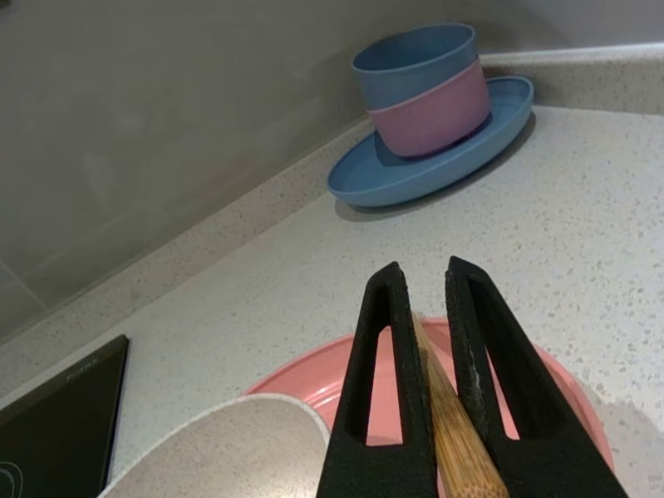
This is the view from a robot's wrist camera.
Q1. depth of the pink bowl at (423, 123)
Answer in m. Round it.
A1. About 0.43 meters

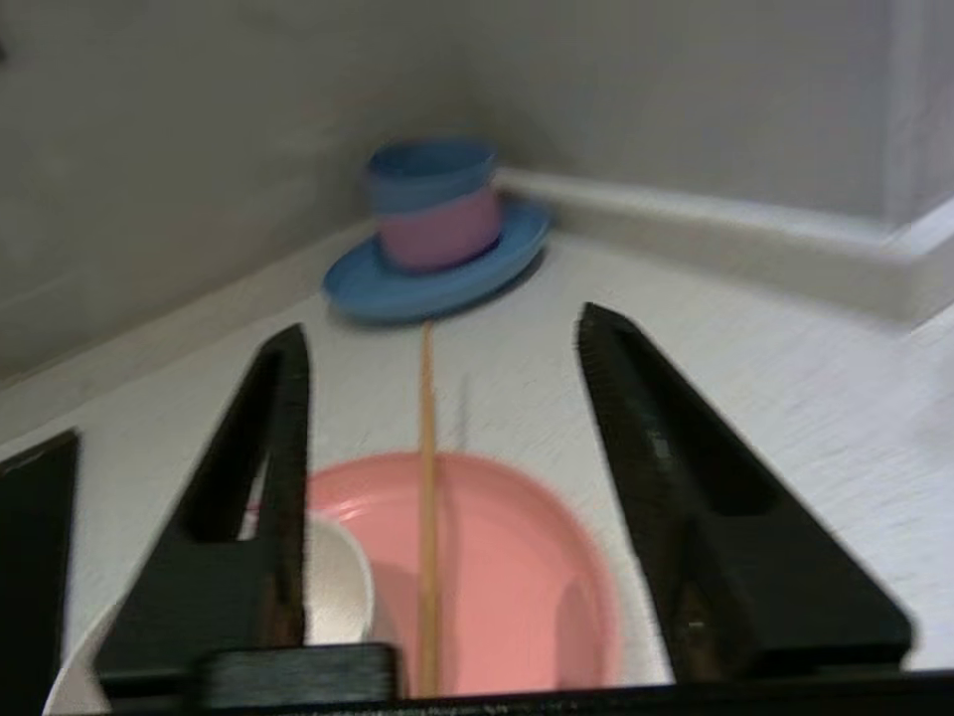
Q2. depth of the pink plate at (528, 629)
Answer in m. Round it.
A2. About 0.22 meters

